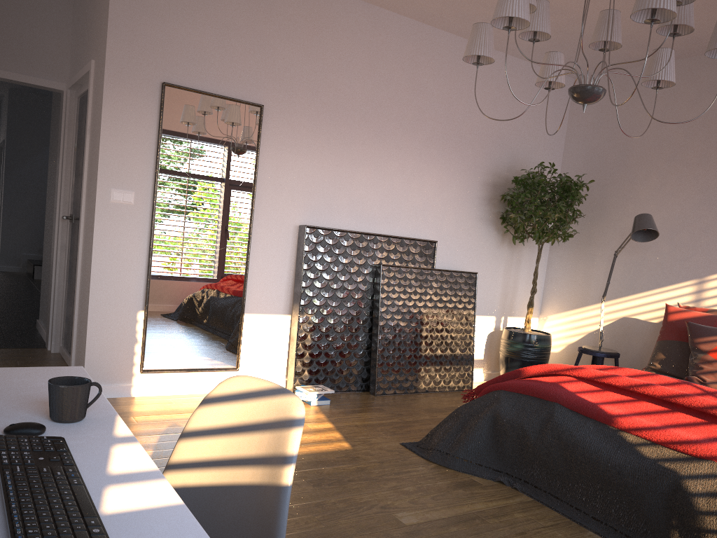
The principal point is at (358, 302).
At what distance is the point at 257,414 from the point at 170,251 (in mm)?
3012

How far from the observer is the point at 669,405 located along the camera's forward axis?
2994 mm

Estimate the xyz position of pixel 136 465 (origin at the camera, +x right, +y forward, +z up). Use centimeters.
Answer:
(-39, 109, -28)

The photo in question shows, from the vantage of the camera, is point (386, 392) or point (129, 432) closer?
point (129, 432)

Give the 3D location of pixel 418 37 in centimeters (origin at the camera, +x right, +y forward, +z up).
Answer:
(47, 485, 208)

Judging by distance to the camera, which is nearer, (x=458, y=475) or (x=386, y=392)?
(x=458, y=475)

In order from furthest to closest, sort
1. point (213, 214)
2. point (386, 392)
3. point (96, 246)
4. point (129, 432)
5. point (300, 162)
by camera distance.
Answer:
point (386, 392) → point (300, 162) → point (213, 214) → point (96, 246) → point (129, 432)

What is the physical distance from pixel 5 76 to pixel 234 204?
2.10 meters

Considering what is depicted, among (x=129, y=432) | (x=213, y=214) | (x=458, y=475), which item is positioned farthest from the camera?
(x=213, y=214)

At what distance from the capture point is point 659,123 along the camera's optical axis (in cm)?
514

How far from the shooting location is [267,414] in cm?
124

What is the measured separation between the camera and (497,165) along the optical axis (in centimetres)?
551

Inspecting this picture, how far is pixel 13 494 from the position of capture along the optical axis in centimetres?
89

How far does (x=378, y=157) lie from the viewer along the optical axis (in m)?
4.82

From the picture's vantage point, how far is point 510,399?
340cm

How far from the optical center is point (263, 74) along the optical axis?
4.22 metres

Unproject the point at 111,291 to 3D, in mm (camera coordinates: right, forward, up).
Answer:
(-1550, 3893, 71)

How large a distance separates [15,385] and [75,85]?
3844 mm

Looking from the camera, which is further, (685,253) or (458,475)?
(685,253)

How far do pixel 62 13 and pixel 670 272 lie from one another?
17.1 feet

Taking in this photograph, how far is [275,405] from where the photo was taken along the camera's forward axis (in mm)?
1236

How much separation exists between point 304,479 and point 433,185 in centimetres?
294

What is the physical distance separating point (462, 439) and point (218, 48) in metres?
2.89
